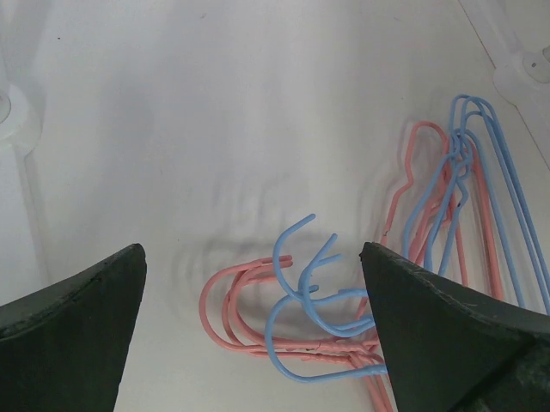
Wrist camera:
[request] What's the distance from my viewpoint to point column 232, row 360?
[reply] 0.236 meters
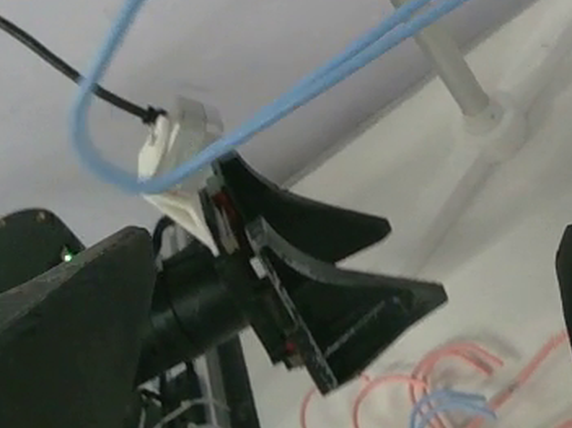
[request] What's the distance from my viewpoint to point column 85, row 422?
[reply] 0.117 meters
